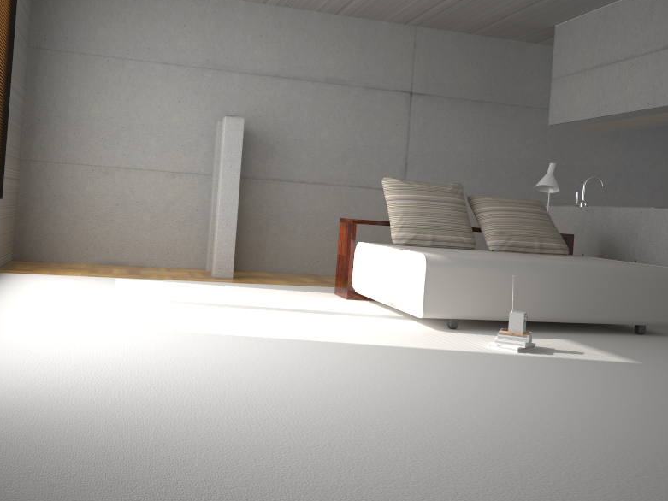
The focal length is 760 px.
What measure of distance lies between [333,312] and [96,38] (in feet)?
14.9

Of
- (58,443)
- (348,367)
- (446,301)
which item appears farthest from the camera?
(446,301)

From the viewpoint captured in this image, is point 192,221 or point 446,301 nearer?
point 446,301

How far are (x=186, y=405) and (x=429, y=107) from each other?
7.13 meters

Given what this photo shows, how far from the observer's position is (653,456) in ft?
8.71

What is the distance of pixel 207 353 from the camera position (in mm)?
3889

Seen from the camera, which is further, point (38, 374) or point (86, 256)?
point (86, 256)

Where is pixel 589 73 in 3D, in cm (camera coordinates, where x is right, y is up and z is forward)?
(277, 192, 808)

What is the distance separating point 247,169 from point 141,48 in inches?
71.2

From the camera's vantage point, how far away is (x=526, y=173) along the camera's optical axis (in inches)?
386

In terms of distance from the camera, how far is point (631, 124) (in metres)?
8.24

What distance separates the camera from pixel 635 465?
2544mm

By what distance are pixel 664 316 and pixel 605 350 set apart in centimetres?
110

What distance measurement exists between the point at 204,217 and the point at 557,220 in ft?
13.2

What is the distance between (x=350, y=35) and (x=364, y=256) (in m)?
3.74

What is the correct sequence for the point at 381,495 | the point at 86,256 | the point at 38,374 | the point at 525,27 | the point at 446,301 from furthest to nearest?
the point at 525,27
the point at 86,256
the point at 446,301
the point at 38,374
the point at 381,495

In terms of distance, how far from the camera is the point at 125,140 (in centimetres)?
841

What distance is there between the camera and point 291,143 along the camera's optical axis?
893 centimetres

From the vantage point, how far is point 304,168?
8.99 m

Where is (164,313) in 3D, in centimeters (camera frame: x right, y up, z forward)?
(-115, -42, 515)

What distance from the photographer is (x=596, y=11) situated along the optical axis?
315 inches

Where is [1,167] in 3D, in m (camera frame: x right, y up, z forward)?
(-3.67, 0.91, 8.31)

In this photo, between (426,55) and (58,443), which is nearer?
(58,443)
